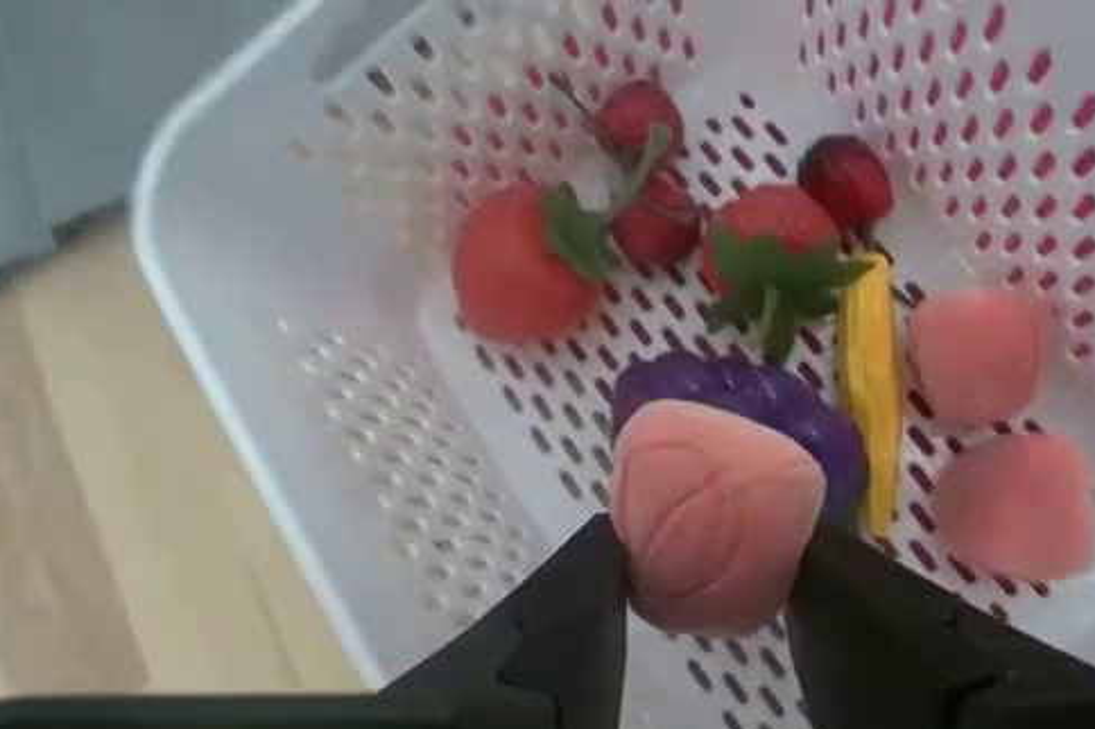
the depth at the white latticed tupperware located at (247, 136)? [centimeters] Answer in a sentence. The distance between the lens and the white latticed tupperware located at (247, 136) is 13.9cm.
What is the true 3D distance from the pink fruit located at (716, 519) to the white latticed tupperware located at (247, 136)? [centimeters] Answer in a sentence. Measured point to point, the pink fruit located at (716, 519) and the white latticed tupperware located at (247, 136) are 11.7cm apart.
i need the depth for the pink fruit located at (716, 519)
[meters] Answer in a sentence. The depth of the pink fruit located at (716, 519) is 0.091m.
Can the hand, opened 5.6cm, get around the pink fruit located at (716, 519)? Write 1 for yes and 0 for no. 1
